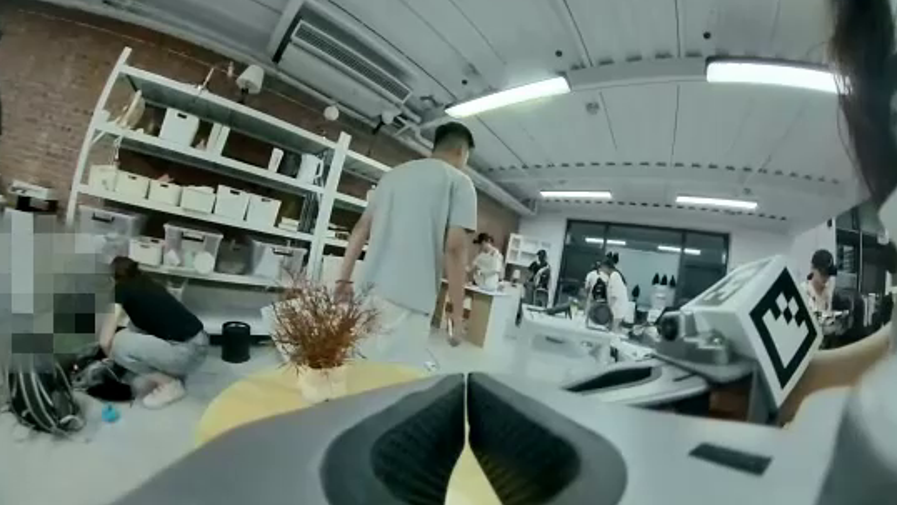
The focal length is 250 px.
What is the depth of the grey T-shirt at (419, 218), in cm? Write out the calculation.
Physical span ≈ 57.0 cm
Opposite edges: (380, 295), (448, 163)
Span in pixels = √((448 - 380)² + (295 - 163)²) = 148 px
Depth = focal length × physical span / span in pixels = 250 × 57.0 / 148 = 96.3 cm
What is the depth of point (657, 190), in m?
3.747
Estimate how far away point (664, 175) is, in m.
2.898
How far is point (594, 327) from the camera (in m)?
1.558
